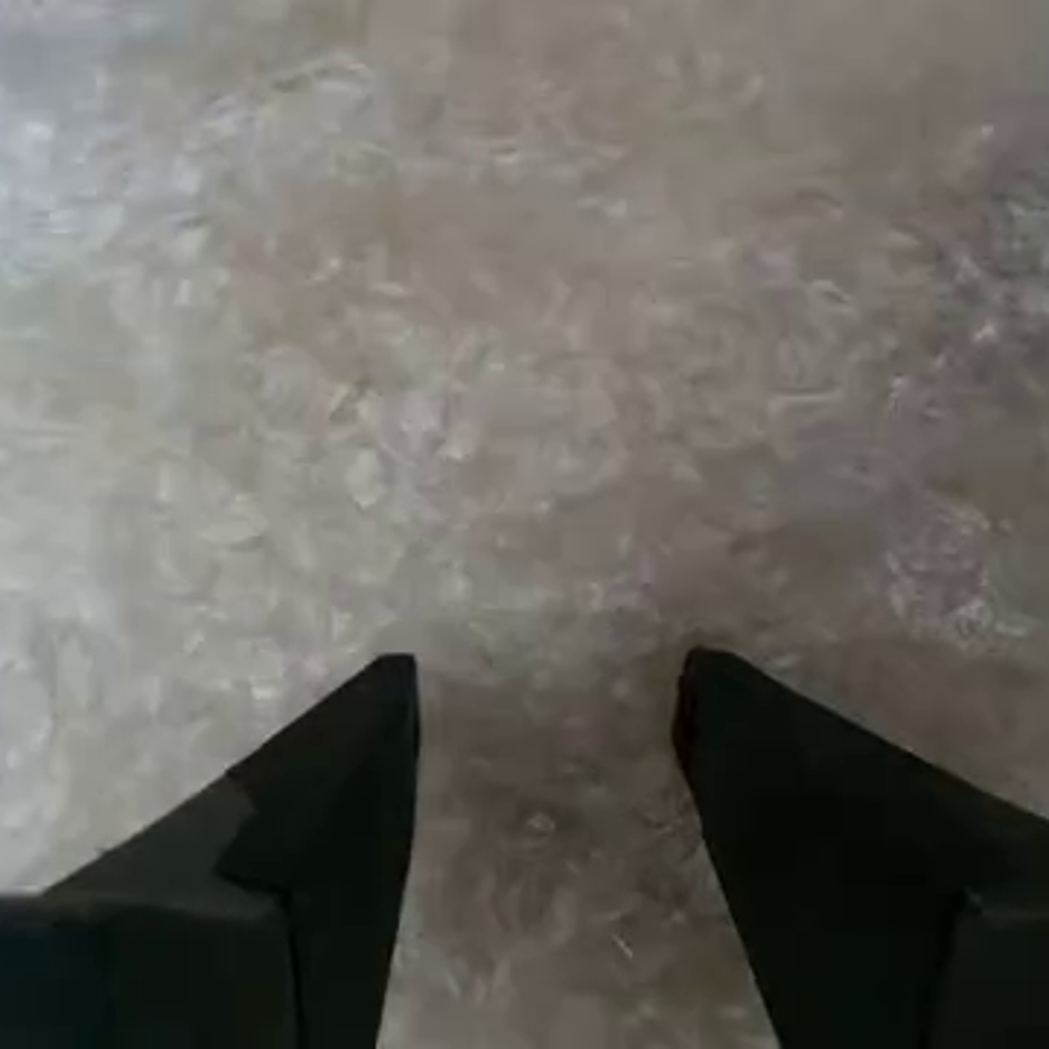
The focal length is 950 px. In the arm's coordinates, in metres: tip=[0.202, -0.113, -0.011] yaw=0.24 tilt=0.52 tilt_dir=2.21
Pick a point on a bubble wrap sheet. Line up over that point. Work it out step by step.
Bubble wrap sheet: at (409, 380)
Going straight down, the gripper lands at: (567, 698)
Gap right in the picture ≈ -0.020 m
Gap up in the picture ≈ 0.040 m
Picture right, in the arm's axes = (cos(yaw), sin(yaw)) = (cos(0.24), sin(0.24)) = (0.971, 0.238)
Picture up, in the arm's axes = (-sin(yaw), cos(yaw)) = (-0.238, 0.971)
Move = gap right · picture right + gap up · picture up = -0.020 · (0.971, 0.238) + 0.040 · (-0.238, 0.971) = (-0.029, 0.034) m
New position = tip + move = (0.202, -0.113) + (-0.029, 0.034) = (0.173, -0.079) m
Distance to move = √((-0.029)² + 0.034²) = 0.045 m
Lined up before the move (within 0.02 m)? 0.045 ≥ 0.02, so no
